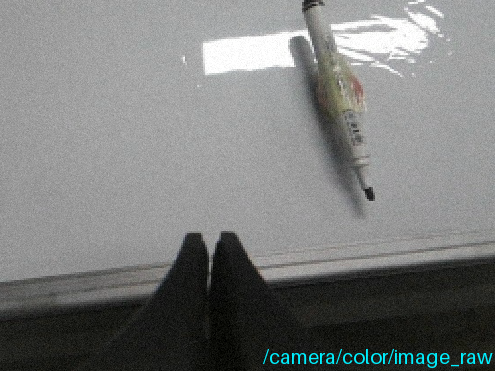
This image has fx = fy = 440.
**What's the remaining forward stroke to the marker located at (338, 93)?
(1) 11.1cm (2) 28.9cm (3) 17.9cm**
3

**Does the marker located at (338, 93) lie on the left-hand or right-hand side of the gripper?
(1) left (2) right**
2

